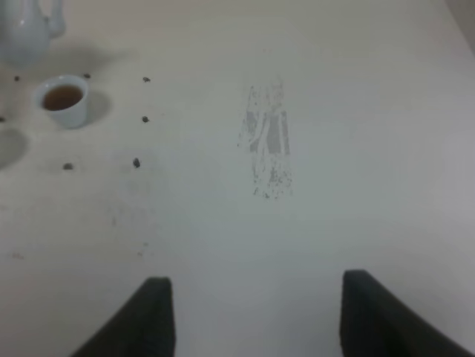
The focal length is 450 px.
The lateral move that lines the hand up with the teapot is 209 mm left.
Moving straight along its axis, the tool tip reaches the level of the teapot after 368 mm.
